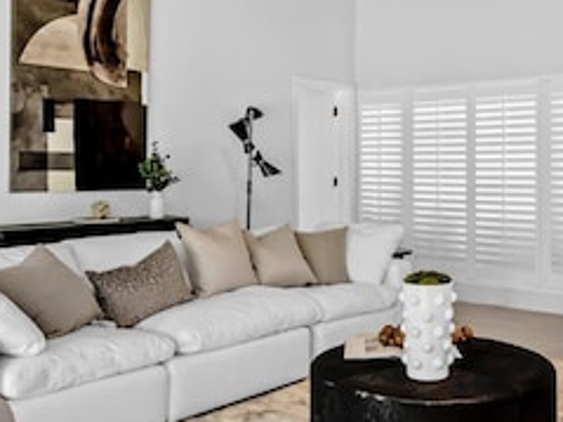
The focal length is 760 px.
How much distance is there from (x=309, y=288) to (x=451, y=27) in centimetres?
330

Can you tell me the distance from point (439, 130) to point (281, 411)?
3.82 metres

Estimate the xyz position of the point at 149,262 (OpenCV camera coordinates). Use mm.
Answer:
(-666, 260, 4121)

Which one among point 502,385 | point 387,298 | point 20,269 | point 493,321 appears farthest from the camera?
point 493,321

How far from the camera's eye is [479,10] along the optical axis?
6548 mm

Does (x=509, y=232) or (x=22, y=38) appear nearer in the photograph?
(x=22, y=38)

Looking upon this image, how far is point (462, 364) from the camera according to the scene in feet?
10.3

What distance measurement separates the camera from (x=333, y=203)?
25.6ft

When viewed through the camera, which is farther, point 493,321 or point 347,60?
point 347,60

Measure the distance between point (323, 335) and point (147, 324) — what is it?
1052 mm

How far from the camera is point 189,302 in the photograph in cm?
417

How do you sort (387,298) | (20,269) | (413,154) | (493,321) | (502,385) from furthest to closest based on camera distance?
(413,154) → (493,321) → (387,298) → (20,269) → (502,385)

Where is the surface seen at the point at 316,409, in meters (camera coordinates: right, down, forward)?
(0.15, 0.76, 3.01)

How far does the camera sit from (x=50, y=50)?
5.27 m

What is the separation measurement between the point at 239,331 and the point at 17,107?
7.57 ft

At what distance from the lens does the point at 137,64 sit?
18.8 ft

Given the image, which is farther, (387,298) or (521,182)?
(521,182)

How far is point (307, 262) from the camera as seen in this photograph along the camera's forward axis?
4.88 metres

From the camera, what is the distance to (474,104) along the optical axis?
21.8ft

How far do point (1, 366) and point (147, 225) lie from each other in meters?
2.19

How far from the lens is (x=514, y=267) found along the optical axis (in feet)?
21.2

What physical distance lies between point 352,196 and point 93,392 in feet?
15.3

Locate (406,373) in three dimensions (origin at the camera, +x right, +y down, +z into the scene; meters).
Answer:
(0.51, 0.64, 3.02)
